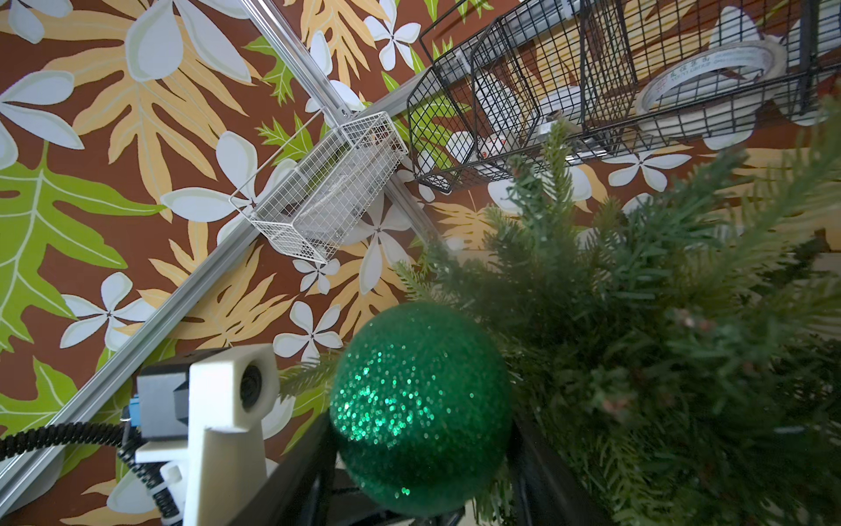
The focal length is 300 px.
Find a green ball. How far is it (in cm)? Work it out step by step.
Pixel: (423, 405)
Edges: (335, 434), (510, 384)
Size in the image = √((510 − 335)² + (434 − 384)²) = 182 px
Real size ≈ 5.1 cm
Distance from the camera = focal length × real size / size in the image = 300 × 5.1 / 182 = 8.4 cm
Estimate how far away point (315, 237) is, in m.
0.435
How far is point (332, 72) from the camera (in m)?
0.571
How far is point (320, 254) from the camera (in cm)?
44.7
